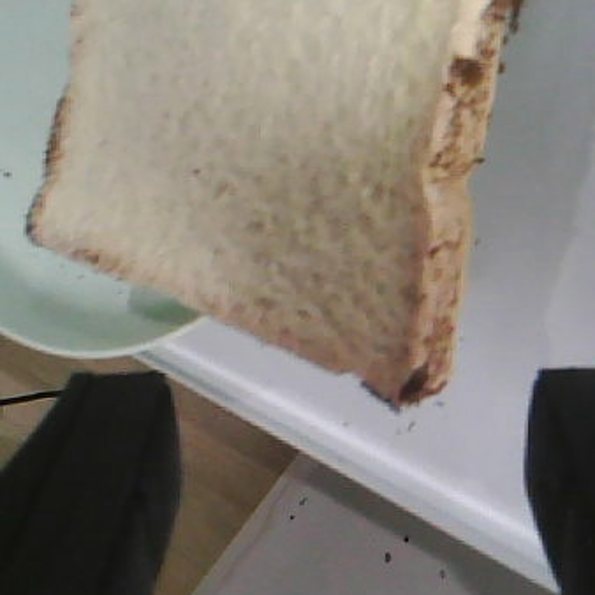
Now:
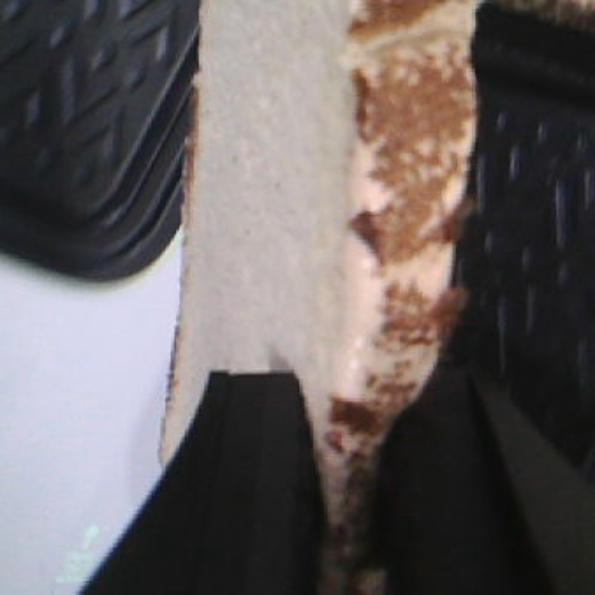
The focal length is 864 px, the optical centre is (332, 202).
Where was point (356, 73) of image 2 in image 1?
moved
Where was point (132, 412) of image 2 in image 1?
out of view
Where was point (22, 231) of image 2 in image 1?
out of view
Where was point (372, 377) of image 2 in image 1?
moved
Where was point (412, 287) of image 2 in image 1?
moved
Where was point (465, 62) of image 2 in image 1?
moved
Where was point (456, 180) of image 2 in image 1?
moved
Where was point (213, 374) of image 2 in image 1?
on the gripper
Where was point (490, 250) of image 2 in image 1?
out of view
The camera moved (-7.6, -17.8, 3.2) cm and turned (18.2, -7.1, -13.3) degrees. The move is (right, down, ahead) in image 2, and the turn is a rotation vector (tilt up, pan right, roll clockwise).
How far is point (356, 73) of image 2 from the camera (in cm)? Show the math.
Same point in image 1: it moved, so can't triangulate
Estimated depth: about 8.4 cm
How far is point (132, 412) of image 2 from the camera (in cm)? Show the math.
Same point in image 1: out of view, so can't triangulate
Estimated depth: about 38.2 cm
